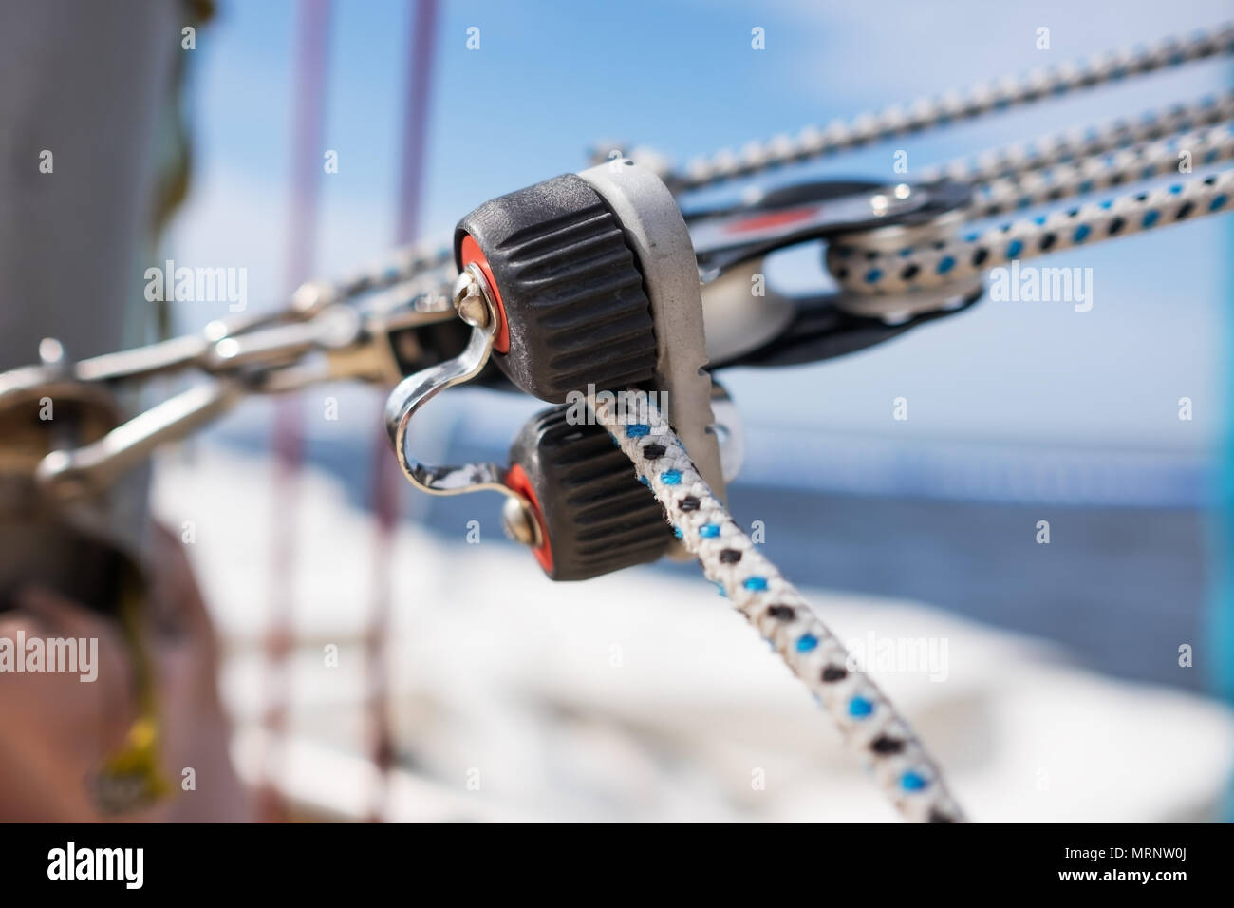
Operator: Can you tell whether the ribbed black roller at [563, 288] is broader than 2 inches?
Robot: No
